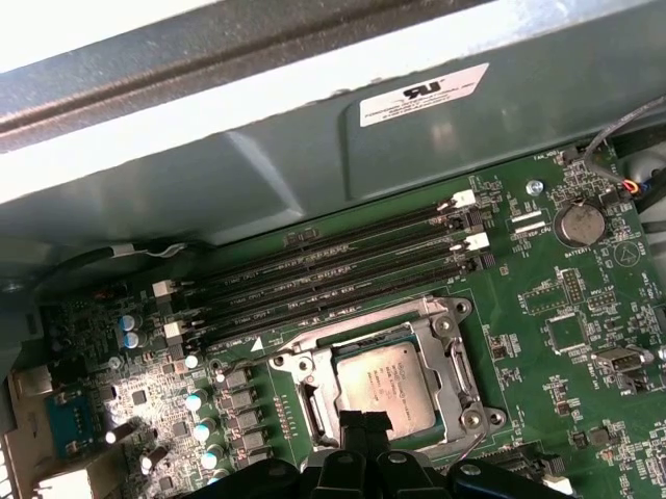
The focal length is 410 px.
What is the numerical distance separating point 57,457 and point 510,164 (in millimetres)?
263

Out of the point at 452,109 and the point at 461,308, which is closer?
the point at 452,109

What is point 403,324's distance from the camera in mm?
199

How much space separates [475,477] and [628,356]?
0.136 meters

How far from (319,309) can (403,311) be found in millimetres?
41

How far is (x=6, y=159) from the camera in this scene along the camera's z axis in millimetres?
62

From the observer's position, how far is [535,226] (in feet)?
0.663

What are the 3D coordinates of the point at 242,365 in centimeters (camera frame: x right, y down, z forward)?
(-4.5, 5.5, 20.6)

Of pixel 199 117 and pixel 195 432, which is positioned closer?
pixel 199 117

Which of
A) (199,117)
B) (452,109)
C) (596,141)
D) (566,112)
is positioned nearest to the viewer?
(199,117)

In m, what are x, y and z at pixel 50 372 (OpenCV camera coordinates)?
(-0.131, 0.055, 0.188)

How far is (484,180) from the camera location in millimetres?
205

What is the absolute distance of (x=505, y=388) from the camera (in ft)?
0.653

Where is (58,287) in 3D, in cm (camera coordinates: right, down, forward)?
(-12.3, 1.5, 18.3)

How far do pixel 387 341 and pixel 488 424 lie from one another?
0.063 meters

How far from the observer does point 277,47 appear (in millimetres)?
60

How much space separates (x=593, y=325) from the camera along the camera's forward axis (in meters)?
0.198

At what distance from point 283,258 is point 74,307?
0.374 feet

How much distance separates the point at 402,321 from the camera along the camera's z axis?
20.1 centimetres

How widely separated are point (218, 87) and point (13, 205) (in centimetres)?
7.9

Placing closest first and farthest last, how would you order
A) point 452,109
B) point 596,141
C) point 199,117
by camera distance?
point 199,117 < point 452,109 < point 596,141

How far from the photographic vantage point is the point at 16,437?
0.179m
